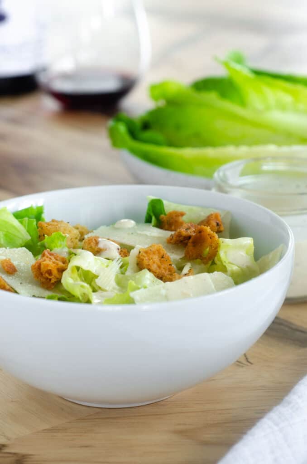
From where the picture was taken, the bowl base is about 0.479 m away.
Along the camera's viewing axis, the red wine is 0.953 m out.
